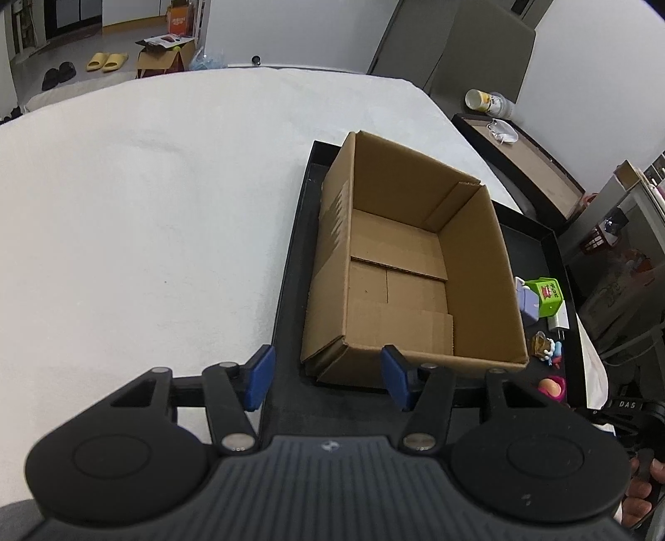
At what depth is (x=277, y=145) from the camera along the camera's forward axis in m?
0.354

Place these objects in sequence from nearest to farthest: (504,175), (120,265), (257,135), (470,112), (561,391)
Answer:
1. (120,265)
2. (561,391)
3. (257,135)
4. (504,175)
5. (470,112)

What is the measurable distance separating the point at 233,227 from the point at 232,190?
5.0 cm

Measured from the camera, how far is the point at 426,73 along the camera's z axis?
2.279 feet

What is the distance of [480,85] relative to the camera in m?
0.663

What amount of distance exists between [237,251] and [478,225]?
0.731ft

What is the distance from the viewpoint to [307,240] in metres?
0.285

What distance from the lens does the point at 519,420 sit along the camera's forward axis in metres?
0.059

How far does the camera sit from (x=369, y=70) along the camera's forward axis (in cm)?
137.4

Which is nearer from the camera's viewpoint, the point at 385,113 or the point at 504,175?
the point at 385,113

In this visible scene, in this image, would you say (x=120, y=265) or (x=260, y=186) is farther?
(x=260, y=186)

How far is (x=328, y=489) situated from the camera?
1.82 inches

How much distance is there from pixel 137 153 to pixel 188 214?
0.423 feet

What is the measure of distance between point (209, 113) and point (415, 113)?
36.2 cm

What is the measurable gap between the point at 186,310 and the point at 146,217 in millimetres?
110

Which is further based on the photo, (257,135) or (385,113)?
(385,113)

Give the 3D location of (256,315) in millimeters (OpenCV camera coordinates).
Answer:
(-58, 29, 241)

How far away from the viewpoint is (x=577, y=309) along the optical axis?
2.112 ft

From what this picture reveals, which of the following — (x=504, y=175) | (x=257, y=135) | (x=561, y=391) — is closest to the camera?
(x=561, y=391)

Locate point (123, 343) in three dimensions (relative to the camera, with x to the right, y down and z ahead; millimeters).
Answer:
(-160, 50, 198)

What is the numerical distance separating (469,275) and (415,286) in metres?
0.053

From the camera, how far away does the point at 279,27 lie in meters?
1.011

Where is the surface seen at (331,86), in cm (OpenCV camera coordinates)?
(0.4, -33.9, 47.2)
